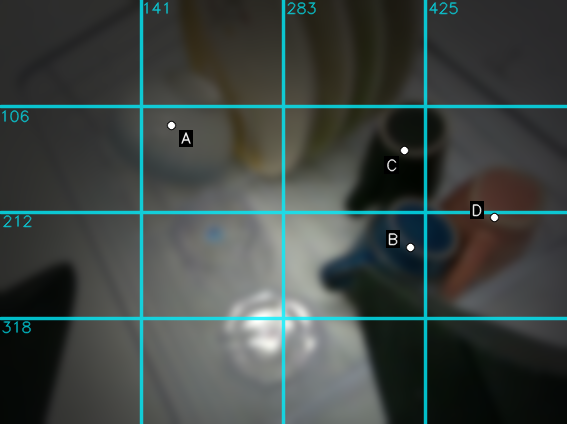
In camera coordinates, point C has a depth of 13.8 in.
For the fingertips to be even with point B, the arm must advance 3.9 in.
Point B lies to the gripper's right.
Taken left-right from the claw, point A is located 1.4 in to the left.
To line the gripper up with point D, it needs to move 7.2 in to the right.
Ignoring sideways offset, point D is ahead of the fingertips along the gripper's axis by 4.2 in.
